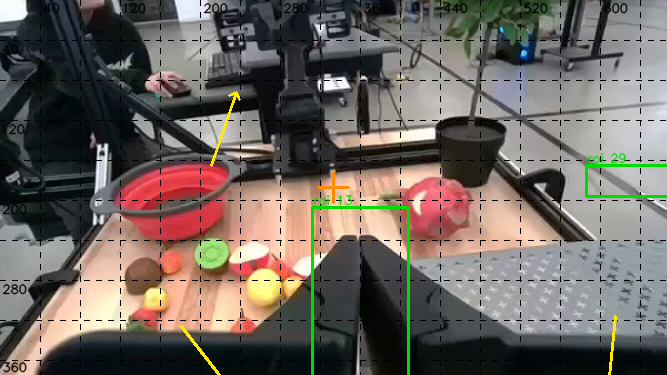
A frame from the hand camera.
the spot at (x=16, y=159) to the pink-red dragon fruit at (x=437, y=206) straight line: 80.1 cm.
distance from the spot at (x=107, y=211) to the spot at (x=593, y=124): 333.7 cm.
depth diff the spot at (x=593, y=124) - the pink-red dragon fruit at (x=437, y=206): 244.6 cm.
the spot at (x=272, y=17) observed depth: 49.8 cm.
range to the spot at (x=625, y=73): 395.7 cm.
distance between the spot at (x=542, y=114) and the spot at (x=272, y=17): 322.3 cm.
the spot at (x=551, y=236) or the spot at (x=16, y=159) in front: The spot at (x=551, y=236).
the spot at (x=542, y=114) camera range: 319.6 cm.
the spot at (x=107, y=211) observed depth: 56.9 cm.
